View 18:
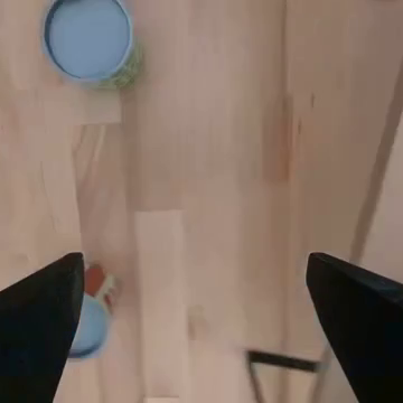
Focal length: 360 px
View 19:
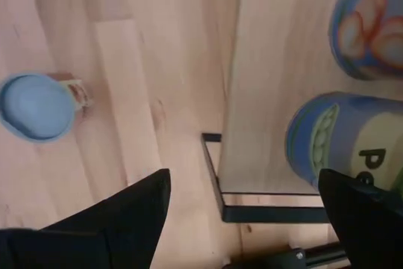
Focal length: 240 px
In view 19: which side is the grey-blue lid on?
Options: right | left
left
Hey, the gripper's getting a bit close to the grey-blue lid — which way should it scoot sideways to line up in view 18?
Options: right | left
left
